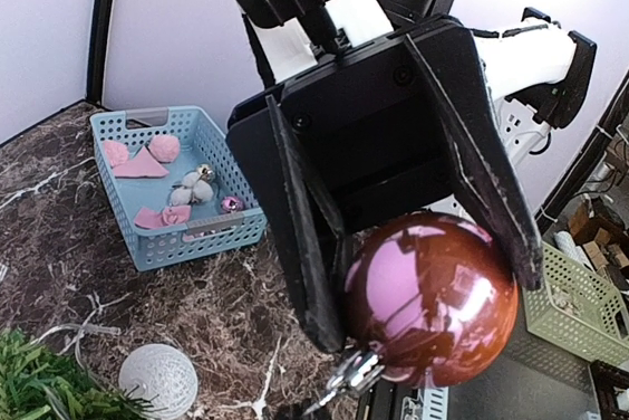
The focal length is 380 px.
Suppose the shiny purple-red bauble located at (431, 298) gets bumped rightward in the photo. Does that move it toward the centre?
no
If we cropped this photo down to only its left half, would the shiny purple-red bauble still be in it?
no
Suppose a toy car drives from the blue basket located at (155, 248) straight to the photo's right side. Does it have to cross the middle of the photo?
yes
